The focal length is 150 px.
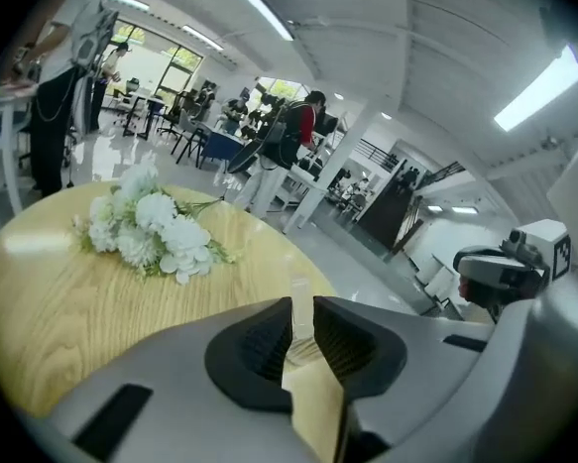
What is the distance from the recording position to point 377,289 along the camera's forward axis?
2110mm

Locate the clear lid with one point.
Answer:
(300, 294)

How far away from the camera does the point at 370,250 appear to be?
265.4 centimetres

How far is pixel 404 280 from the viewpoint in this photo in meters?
2.317

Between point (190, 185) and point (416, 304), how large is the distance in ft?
14.126

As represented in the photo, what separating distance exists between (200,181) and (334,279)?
2248 mm

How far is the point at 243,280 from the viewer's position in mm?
220

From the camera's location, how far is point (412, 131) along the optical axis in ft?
6.016

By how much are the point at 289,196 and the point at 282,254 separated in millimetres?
2343

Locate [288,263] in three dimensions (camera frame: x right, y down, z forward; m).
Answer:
(-0.002, 0.067, 0.312)

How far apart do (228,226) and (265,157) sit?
4.715 ft

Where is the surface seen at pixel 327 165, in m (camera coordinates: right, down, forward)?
(0.731, -1.274, 2.649)

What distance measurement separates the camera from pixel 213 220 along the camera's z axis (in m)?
0.292

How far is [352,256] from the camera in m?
2.712

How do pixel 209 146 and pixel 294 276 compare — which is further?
pixel 209 146

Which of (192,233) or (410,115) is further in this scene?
(410,115)

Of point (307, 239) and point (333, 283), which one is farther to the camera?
point (307, 239)

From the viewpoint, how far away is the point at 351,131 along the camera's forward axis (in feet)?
7.669
